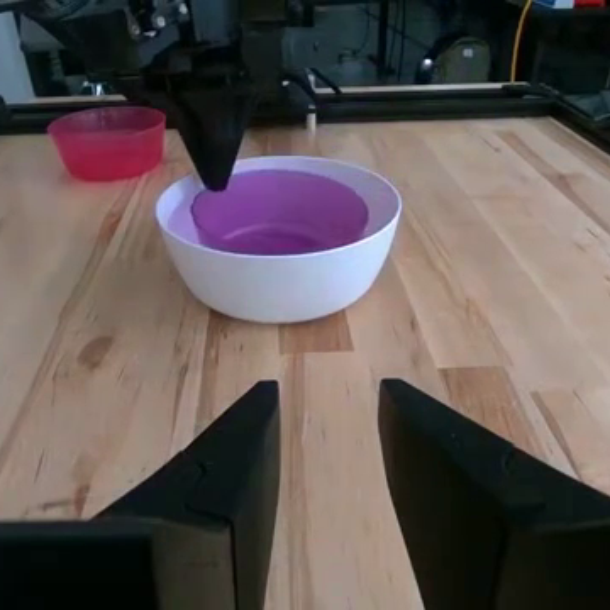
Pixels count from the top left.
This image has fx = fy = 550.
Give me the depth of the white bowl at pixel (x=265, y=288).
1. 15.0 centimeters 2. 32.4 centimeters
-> 2
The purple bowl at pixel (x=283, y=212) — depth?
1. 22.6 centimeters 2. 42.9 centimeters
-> 2
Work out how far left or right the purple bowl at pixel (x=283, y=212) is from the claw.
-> Left: 1.2 centimeters.
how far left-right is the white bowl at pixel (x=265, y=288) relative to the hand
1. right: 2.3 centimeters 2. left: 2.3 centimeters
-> 2
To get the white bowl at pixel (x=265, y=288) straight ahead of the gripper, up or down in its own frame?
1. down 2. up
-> 1
